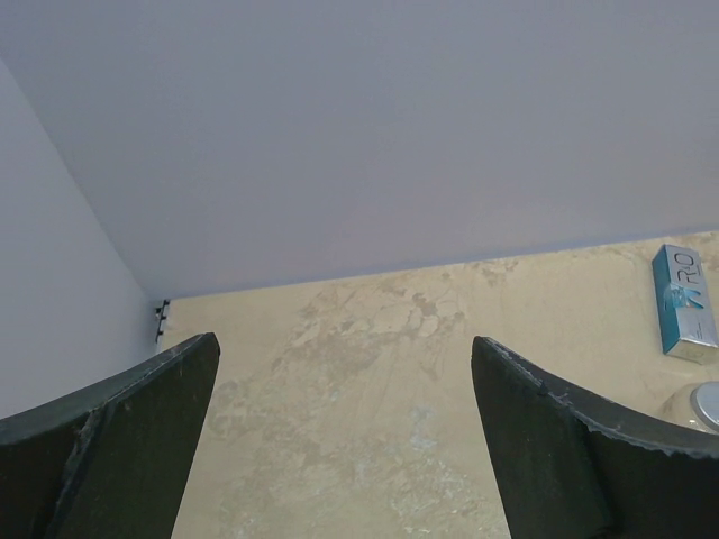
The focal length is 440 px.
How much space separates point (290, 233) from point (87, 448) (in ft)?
1.881

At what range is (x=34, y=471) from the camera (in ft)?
0.222

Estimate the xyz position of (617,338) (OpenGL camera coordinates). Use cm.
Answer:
(35.8, -9.3, -61.9)

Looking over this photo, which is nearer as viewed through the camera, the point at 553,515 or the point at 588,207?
the point at 553,515

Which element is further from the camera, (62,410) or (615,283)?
(615,283)

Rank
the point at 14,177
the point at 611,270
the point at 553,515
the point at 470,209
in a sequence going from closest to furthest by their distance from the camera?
the point at 553,515, the point at 14,177, the point at 470,209, the point at 611,270

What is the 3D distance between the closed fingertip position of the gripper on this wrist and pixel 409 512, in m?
0.412

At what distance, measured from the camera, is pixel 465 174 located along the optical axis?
2.003ft

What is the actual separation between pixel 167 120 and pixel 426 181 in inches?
13.14

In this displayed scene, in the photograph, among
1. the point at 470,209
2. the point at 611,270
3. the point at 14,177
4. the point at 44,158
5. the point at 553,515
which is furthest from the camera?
the point at 611,270

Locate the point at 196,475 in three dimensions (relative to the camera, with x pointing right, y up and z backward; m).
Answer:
(-0.202, -0.240, -0.514)

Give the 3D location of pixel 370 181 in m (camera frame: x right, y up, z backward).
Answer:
(0.005, 0.125, -0.597)

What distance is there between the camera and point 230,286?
0.705 m

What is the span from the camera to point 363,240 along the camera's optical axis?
0.673 m

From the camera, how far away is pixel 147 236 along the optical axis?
2.012 ft

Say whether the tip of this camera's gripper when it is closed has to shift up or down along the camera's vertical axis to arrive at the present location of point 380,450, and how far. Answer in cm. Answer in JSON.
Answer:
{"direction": "down", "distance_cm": 19.0}

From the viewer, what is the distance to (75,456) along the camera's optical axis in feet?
0.252

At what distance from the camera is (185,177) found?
1.822ft

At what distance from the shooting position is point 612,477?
0.064 meters

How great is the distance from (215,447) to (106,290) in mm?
254

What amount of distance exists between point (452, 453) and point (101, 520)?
49.2 cm

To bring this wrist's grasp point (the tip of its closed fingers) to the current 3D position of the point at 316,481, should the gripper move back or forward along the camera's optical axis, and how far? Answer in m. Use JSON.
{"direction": "forward", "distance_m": 0.357}

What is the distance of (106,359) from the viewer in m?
0.556

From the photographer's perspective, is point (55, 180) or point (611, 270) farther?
point (611, 270)

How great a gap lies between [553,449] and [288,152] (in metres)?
0.520

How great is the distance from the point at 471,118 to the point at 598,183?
24.7 cm

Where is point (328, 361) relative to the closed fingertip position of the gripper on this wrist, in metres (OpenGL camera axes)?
(-0.045, -0.098, -0.464)
